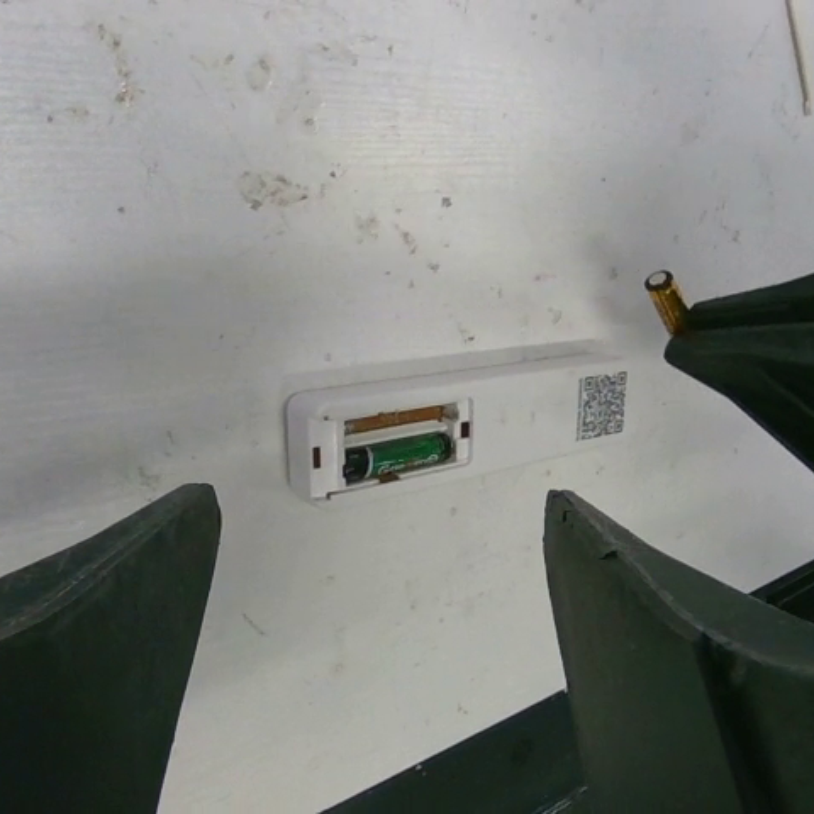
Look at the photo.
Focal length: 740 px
In a y-up frame laid over the photo, is the y component of the offset vector from the blackish-green battery seen at (380,458) toward the copper-gold battery seen at (665,295) positive or negative? Return JSON. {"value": "positive"}
Would choosing the blackish-green battery seen at (380,458) be an error if the request was for whichever of the blackish-green battery seen at (380,458) and the copper-gold battery seen at (665,295) is further left in the image? Return JSON. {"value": "no"}
For someone facing the camera, would it be right to tell them the copper-gold battery seen at (665,295) is on their left compared to the blackish-green battery seen at (380,458)? Return JSON. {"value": "yes"}
With image rows numbered from the top starting at zero, is the row number of the blackish-green battery seen at (380,458) smaller than that of the copper-gold battery seen at (665,295)? Return JSON. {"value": "no"}
